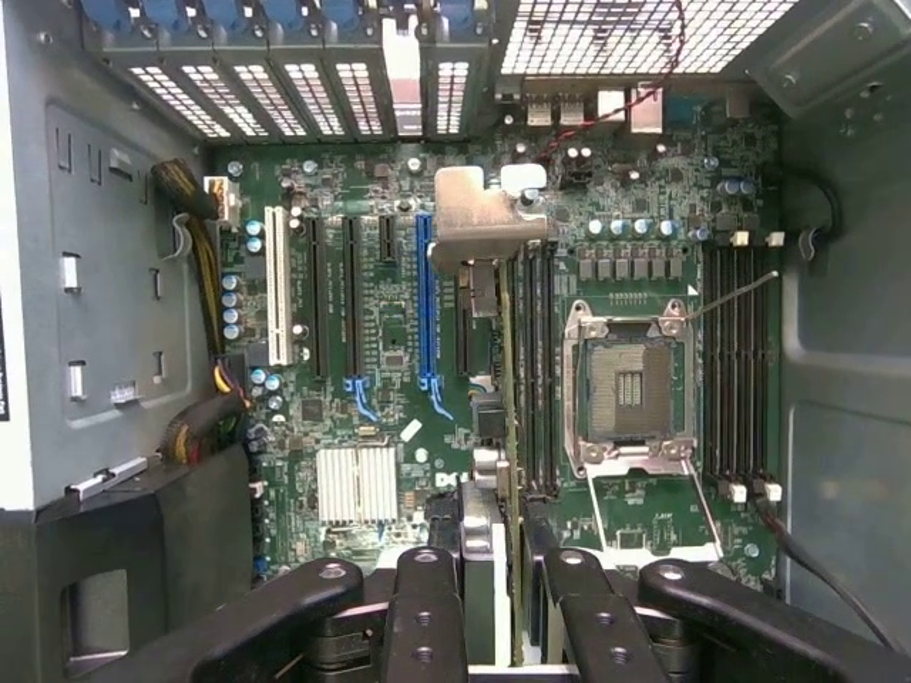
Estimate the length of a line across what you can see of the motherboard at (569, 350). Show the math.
True size: about 30.5 cm
Endpoints: (247, 368), (777, 340)
Size in pixels = sqrt((777 - 247)^2 + (368 - 340)^2) = 531 px
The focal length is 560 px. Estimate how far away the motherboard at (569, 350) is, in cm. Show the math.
Depth = focal length * true size / size in pixels = 560 * 30.5 / 531 = 32.2 cm
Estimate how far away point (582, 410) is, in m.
0.321
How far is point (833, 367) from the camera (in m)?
0.287
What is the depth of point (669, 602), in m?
0.095
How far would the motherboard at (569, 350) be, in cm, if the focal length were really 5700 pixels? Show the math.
Depth = focal length * true size / size in pixels = 5700 * 30.5 / 531 = 327.4 cm
